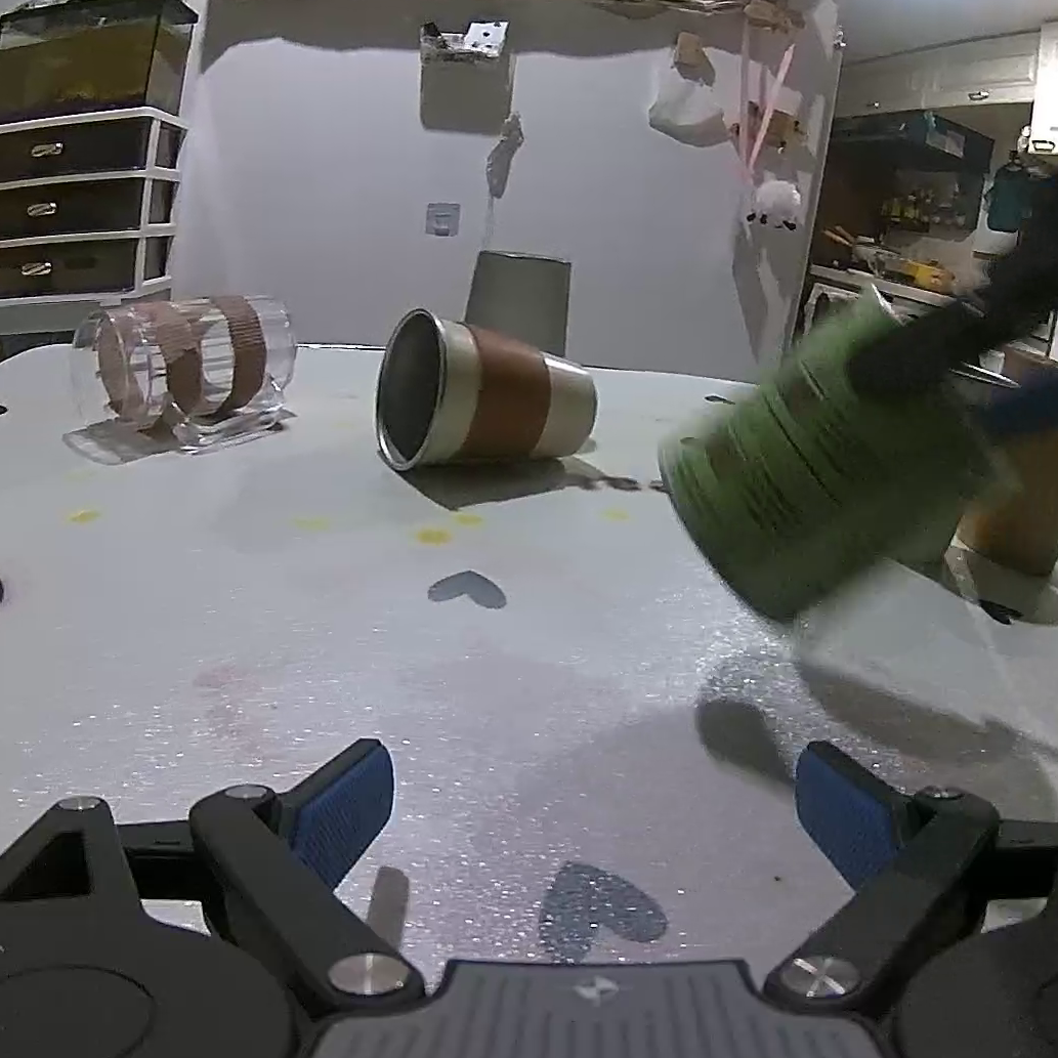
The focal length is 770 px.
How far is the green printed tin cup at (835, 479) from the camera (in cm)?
21.2
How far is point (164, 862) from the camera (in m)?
0.08
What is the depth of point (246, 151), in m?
1.04
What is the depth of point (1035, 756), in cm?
23.2
